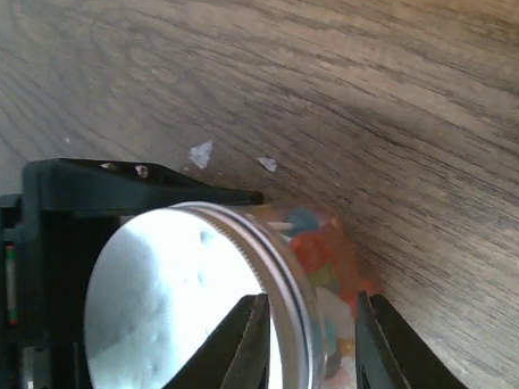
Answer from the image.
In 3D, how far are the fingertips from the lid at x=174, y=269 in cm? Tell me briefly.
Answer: Distance is 5.2 cm.
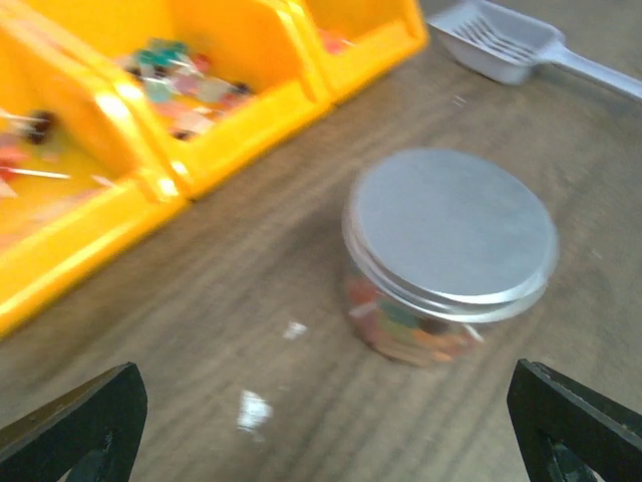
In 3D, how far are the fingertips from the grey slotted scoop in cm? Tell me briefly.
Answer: Distance is 40.4 cm.
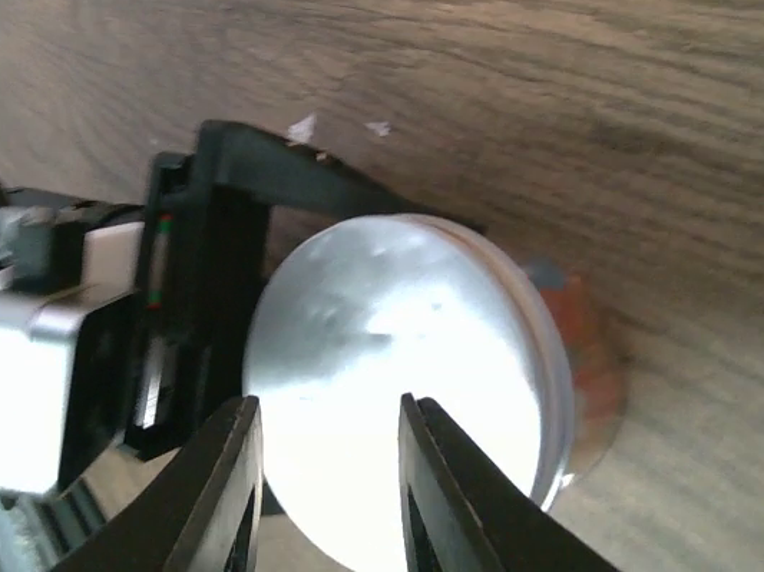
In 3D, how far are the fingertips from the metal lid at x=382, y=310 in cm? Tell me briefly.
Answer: Distance is 4.0 cm.
